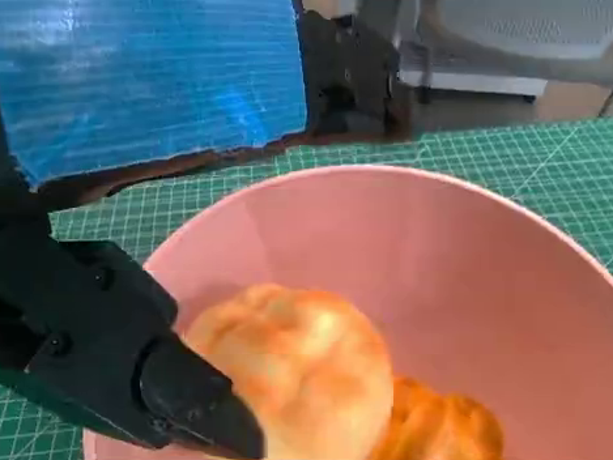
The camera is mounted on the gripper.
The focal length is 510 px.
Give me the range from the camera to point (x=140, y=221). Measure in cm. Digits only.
35.5
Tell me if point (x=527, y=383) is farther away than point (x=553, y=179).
No
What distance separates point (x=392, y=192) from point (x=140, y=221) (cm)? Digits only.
19.1
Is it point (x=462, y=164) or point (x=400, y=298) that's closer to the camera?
point (x=400, y=298)
